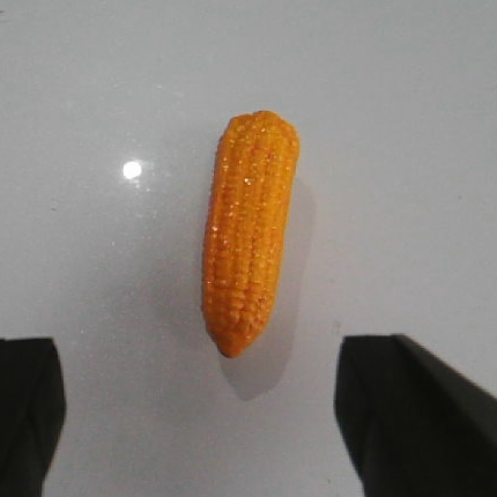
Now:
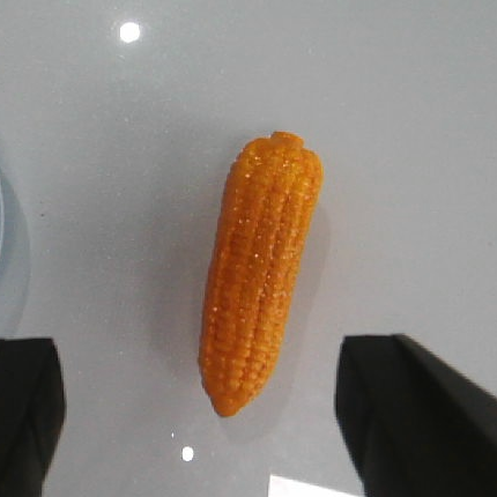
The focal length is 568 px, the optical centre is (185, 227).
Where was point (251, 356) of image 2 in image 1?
[249, 288]
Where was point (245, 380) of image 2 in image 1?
[245, 311]
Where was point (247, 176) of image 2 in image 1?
[232, 141]
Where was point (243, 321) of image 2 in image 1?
[239, 259]
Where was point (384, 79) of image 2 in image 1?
[346, 80]
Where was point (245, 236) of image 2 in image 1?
[234, 187]
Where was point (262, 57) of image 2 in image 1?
[240, 72]
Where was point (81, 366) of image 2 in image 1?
[89, 337]
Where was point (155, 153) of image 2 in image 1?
[152, 151]
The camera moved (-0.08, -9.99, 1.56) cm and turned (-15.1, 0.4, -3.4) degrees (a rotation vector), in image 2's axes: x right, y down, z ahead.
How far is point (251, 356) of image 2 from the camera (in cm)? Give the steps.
Same point in image 1: (249, 288)
Lens distortion: small
With the camera's turn undone = (249, 288) rotated by (15.1, -0.4, 3.4) degrees = (246, 141)
Parallax in y = 141 - 356 = -215 px
Pixels from centre = 141 - 227 = -86 px
Depth = (focal length · move down - pixels from centre · move ahead) / parallax = (568 · (-9.99) - (-86) · 1.56) / (-215) = (-5674.32 - (-134.16)) / (-215) = -5540.16 / (-215) = 25.8 cm
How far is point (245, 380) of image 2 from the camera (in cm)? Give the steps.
Same point in image 1: (245, 311)
Lens distortion: small
With the camera's turn undone = (245, 311) rotated by (15.1, -0.4, 3.4) degrees = (240, 164)
Parallax in y = 164 - 380 = -216 px
Pixels from centre = 164 - 227 = -63 px
Depth = (focal length · move down - pixels from centre · move ahead) / parallax = (568 · (-9.99) - (-63) · 1.56) / (-216) = (-5674.32 - (-98.28)) / (-216) = -5576.04 / (-216) = 25.8 cm
